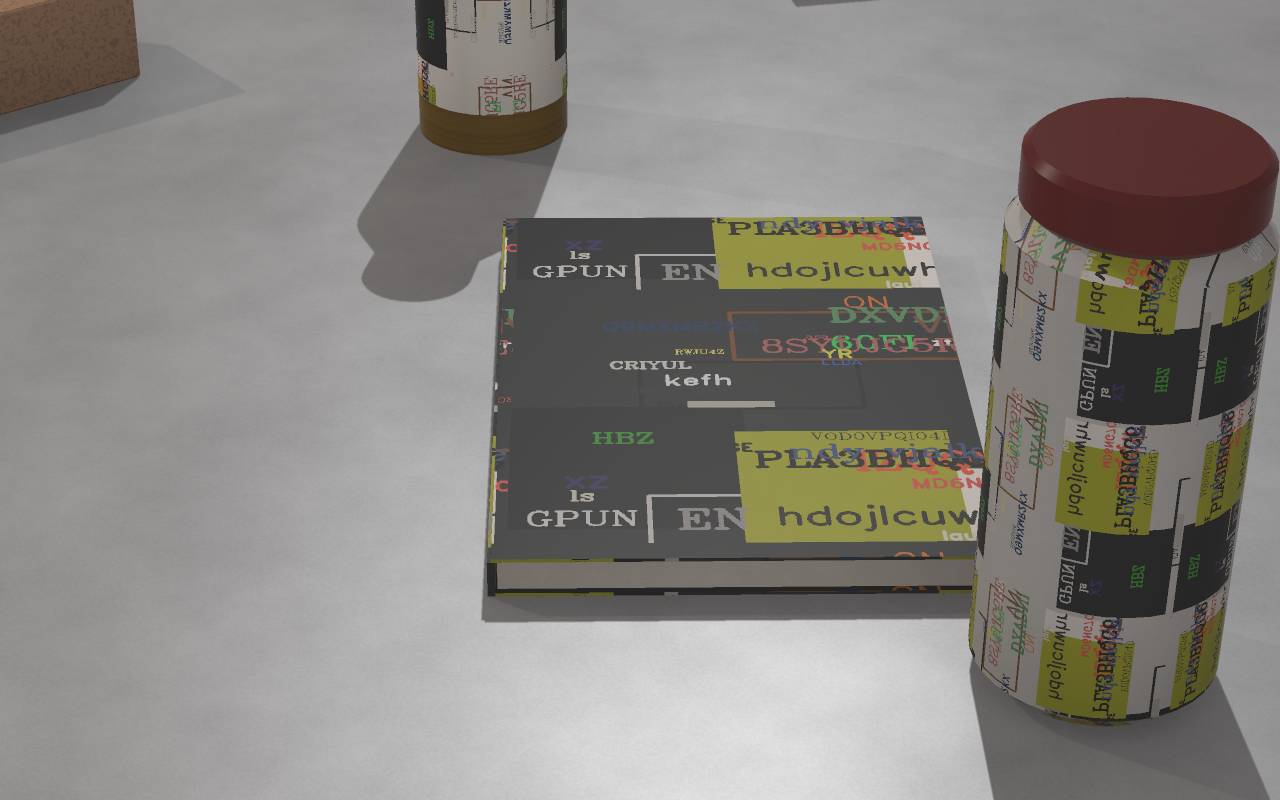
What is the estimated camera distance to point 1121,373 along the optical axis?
0.566 meters

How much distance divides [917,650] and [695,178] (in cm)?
27.4

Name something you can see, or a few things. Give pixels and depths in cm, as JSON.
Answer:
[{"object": "book", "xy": [728, 411], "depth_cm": 72.4}]

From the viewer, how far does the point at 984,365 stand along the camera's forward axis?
77.0cm

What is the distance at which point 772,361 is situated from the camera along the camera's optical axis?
0.748 meters

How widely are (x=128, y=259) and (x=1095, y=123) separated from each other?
0.359m

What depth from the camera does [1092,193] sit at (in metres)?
0.553

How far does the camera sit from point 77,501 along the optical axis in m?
0.703

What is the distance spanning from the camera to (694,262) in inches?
31.55

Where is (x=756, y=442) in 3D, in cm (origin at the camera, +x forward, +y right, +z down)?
(71.0, 3.2, 1.2)

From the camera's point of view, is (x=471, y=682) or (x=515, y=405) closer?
(x=471, y=682)

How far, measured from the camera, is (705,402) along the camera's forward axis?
72.8 cm

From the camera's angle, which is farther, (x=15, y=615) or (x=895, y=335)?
(x=895, y=335)

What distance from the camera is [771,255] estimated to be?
2.644 ft

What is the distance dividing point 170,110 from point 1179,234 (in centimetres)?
47.1

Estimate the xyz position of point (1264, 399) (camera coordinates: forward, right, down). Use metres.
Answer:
(0.755, 0.180, 0.000)

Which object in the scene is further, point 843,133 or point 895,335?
point 843,133

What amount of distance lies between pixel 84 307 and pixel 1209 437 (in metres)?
0.369
